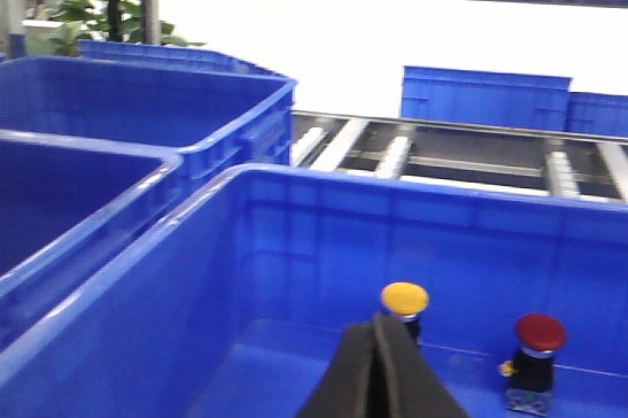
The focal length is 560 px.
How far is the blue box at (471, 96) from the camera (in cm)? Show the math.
Real size ≈ 35.0 cm
Edge pixels: (403, 92), (567, 104)
Size in pixels = √((567 − 403)² + (104 − 92)²) = 164 px
Distance = focal length × real size / size in pixels = 560 × 35.0 / 164 = 119.5 cm
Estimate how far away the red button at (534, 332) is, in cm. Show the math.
Real size ≈ 3.6 cm
Edge pixels: (516, 332), (565, 332)
Size in pixels = 565 − 516 = 49 px
Distance = focal length × real size / size in pixels = 560 × 3.6 / 49 = 41.1 cm
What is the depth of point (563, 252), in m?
0.439
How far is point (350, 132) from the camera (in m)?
0.998
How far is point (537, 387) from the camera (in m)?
0.423
